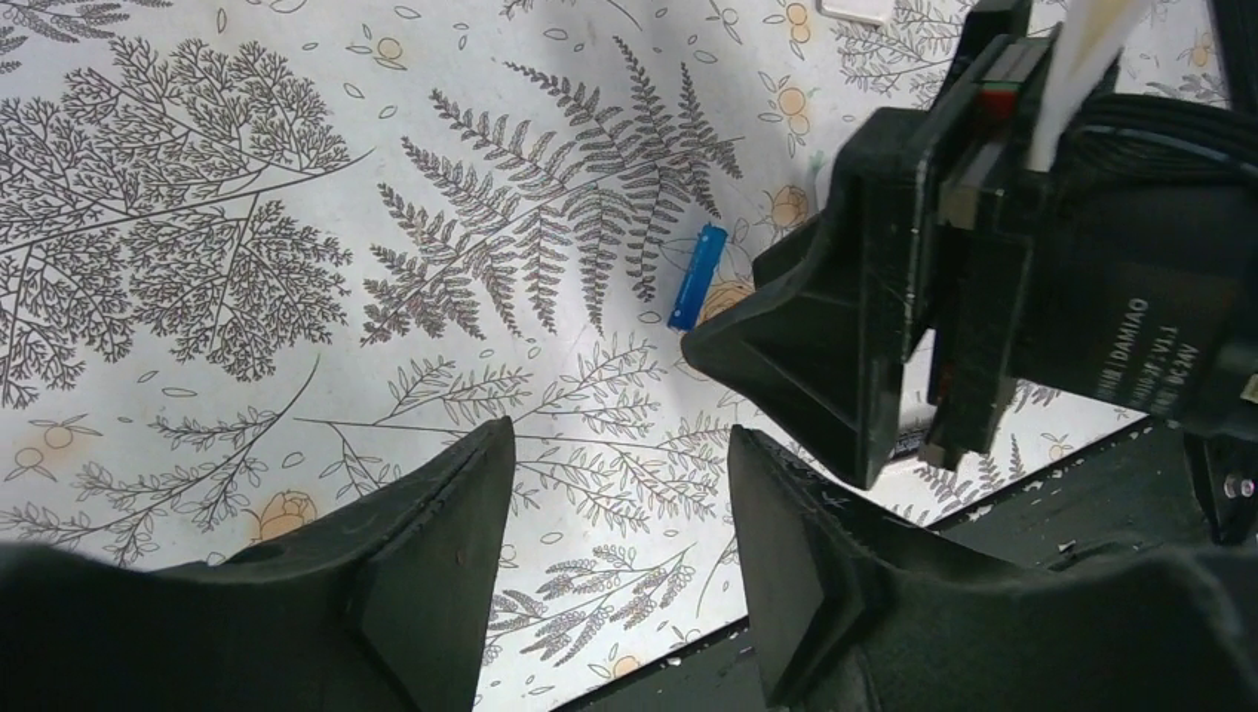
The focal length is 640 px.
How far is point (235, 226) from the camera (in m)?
0.200
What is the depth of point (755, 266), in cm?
24.7
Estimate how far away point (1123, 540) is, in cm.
32.8
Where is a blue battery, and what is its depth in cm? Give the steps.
Location: (705, 258)
Edges: (680, 329), (716, 227)
Size in the image = sqrt((716 - 680)^2 + (329 - 227)^2) = 108 px
Physical size: about 4.1 cm
Distance from the camera = focal length * physical size / size in the image = 640 * 4.1 / 108 = 24.3 cm
